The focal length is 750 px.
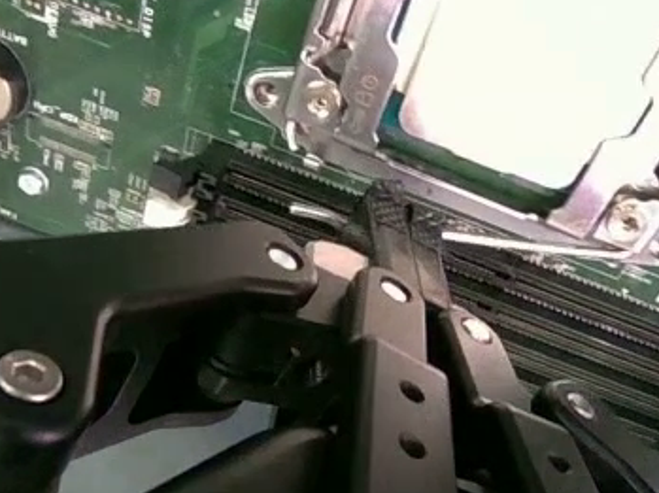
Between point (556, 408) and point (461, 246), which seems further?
point (461, 246)

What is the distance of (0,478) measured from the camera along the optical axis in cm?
6.7

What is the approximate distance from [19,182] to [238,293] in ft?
0.379

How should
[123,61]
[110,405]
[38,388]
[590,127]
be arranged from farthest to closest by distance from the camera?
[123,61], [590,127], [110,405], [38,388]

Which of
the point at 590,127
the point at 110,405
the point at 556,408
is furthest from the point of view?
the point at 590,127

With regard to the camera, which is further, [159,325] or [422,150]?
[422,150]

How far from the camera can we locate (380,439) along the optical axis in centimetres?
7.9

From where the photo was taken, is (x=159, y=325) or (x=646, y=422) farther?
(x=646, y=422)

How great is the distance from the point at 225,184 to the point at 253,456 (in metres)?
0.102

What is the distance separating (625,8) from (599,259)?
57 mm

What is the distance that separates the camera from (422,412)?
0.288 ft

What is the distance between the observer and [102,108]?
177 millimetres

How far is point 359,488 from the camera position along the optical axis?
0.071 metres

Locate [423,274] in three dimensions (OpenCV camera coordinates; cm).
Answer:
(1.7, 0.5, 13.4)

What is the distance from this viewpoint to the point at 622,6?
134 millimetres

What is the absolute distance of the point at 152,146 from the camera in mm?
180

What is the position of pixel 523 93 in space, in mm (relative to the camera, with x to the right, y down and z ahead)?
(37, -29, 146)

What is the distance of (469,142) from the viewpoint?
15.4 centimetres

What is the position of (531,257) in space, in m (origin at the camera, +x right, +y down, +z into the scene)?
(0.047, 0.003, 0.173)

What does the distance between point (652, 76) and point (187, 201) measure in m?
0.099

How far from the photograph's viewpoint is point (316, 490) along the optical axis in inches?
3.10

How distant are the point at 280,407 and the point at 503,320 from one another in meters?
0.088

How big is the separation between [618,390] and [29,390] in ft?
0.516
